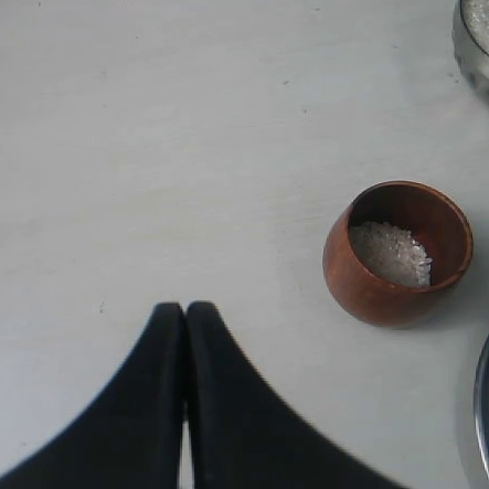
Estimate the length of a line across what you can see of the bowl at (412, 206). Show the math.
Actual size ≈ 8.8 cm
Edge pixels: (344, 308), (445, 197)
Size in the image = √((445 − 344)² + (308 − 197)²) = 150 px
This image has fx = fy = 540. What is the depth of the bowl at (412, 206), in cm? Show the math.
Distance = focal length × actual size / size in the image = 540 × 8.8 / 150 = 31.7 cm
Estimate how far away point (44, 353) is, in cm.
36.3
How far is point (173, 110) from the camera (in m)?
0.448
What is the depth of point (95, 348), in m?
0.362
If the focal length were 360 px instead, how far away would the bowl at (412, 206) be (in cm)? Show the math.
Distance = focal length × actual size / size in the image = 360 × 8.8 / 150 = 21.1 cm
